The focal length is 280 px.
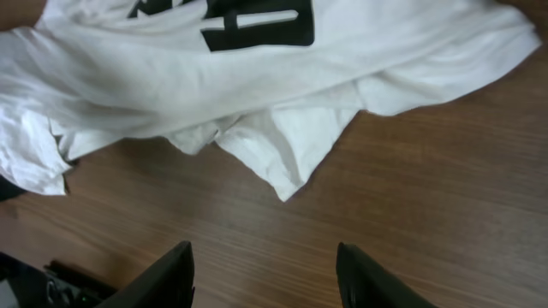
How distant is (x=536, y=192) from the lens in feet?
0.66

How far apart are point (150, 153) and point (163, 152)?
0.02 m

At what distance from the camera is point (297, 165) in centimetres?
26.8

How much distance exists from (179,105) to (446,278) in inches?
12.20

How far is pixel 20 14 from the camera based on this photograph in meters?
0.34

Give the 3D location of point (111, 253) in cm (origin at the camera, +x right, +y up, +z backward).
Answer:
(-27.2, -17.0, -46.6)

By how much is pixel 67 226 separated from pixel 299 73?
1.656 ft

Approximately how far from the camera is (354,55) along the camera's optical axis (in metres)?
0.21

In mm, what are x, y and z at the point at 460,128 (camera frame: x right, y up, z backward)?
(140, 19, -205)

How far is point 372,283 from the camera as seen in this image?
0.07 m

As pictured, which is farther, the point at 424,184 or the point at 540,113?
the point at 424,184

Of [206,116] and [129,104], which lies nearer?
[206,116]

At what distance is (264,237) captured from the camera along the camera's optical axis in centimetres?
31.8

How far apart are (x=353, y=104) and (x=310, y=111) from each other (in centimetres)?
3.8

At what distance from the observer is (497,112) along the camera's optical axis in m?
0.19

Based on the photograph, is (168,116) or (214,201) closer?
(168,116)

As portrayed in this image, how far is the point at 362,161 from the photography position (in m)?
0.24
